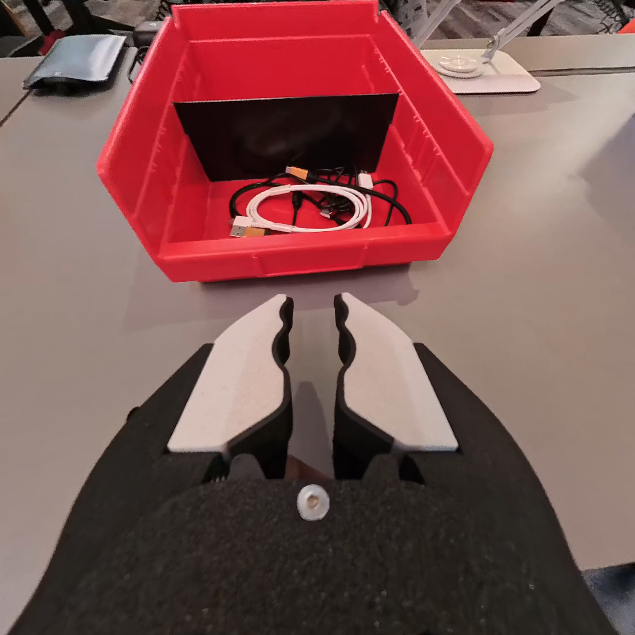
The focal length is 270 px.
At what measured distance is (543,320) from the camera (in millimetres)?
211

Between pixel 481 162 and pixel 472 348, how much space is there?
12.3cm

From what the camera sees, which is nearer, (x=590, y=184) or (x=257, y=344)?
(x=257, y=344)

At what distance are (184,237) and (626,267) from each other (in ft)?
1.258

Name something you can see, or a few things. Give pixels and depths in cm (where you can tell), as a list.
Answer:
- red bin [213, 264]: 18.1 cm
- cables [309, 206]

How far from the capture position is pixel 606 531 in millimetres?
146

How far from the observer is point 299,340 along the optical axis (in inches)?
7.93

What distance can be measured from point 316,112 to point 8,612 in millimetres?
376

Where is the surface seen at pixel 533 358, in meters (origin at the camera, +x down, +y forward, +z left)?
(0.030, 0.196, -0.159)

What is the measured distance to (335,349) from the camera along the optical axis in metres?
0.198

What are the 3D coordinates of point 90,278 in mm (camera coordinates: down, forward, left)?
(-33, 228, 194)

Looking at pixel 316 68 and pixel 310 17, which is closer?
pixel 310 17

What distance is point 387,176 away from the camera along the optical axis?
0.898 feet

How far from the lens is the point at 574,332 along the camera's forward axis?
0.207 metres

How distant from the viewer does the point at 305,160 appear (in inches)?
10.96

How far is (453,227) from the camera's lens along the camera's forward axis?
184 mm

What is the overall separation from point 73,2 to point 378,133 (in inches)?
31.45

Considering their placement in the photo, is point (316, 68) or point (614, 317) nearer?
point (614, 317)
